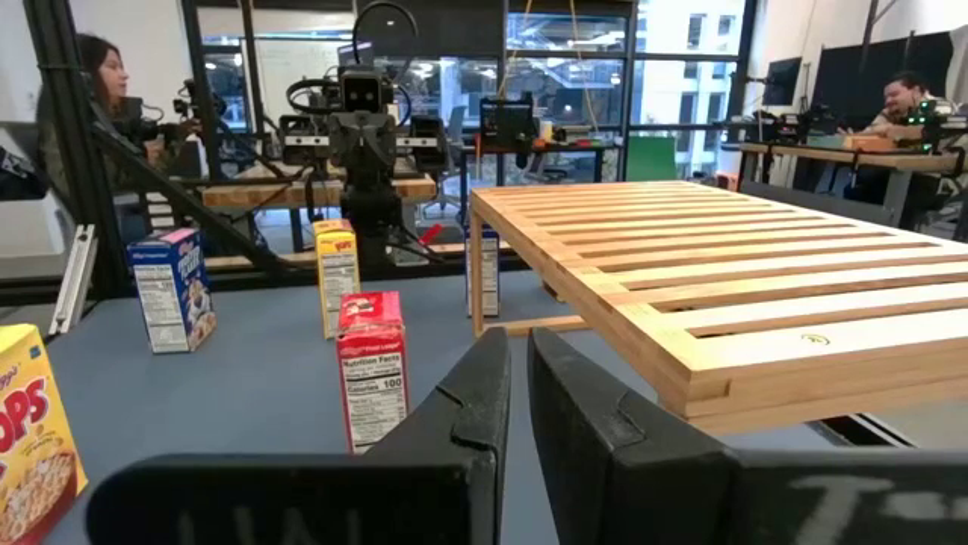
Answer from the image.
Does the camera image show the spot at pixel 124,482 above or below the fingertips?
Below.
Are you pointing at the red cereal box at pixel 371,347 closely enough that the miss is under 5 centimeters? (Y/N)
N.
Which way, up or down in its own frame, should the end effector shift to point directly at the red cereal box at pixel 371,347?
Down.
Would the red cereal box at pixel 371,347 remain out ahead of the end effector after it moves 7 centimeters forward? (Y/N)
Y.
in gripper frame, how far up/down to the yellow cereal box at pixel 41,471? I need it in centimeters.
16.9 centimeters down.
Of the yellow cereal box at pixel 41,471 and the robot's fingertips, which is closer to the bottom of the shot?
The yellow cereal box at pixel 41,471.
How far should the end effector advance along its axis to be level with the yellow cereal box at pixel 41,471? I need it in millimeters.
Roughly 145 millimeters.
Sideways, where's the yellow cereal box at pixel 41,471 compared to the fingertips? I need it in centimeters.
28.4 centimeters to the left.
